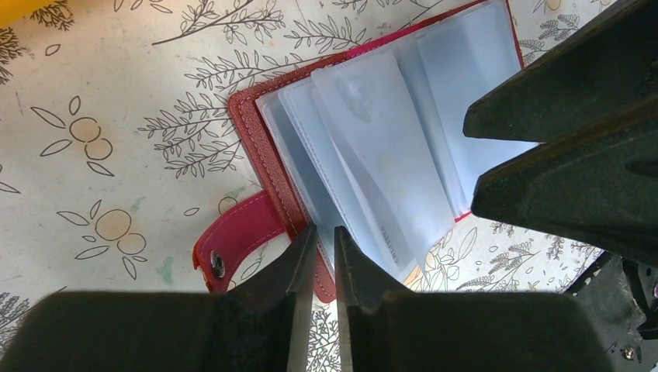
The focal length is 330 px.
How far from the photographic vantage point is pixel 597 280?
0.237 m

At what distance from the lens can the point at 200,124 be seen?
0.135 m

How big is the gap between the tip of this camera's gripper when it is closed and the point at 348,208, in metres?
0.014

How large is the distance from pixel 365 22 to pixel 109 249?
0.480 ft

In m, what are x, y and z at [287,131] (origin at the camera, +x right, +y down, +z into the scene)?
(-0.018, -0.024, 0.140)

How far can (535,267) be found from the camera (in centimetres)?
21.5

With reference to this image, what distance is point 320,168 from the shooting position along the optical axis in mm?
145

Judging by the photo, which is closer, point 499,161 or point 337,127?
point 337,127

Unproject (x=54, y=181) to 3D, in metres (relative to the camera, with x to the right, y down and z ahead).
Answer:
(-0.100, -0.003, 0.119)

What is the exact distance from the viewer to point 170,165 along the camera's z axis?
0.132 metres

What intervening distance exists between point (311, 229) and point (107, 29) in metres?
0.106

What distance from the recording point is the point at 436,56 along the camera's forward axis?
162mm

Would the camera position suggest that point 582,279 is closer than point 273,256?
No

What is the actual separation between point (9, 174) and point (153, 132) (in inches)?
1.88

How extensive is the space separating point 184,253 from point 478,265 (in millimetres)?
161

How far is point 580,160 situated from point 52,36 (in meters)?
0.166

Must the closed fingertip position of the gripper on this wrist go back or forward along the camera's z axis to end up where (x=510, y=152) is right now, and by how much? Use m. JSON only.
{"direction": "forward", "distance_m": 0.033}

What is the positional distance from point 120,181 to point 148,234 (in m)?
0.023

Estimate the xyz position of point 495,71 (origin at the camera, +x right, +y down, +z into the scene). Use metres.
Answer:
(0.087, -0.062, 0.175)

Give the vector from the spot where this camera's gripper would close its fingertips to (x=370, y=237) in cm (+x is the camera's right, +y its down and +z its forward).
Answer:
(2.0, 0.3, 0.5)

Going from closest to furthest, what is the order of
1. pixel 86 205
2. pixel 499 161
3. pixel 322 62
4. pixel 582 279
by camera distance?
pixel 86 205 < pixel 322 62 < pixel 499 161 < pixel 582 279

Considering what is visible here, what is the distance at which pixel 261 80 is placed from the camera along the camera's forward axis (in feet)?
0.464

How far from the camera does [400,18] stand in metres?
0.162

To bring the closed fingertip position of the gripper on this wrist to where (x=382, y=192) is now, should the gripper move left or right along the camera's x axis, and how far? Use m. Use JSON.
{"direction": "right", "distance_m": 0.026}

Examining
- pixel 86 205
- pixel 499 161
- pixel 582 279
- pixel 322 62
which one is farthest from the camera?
pixel 582 279

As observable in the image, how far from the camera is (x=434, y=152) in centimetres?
16.8
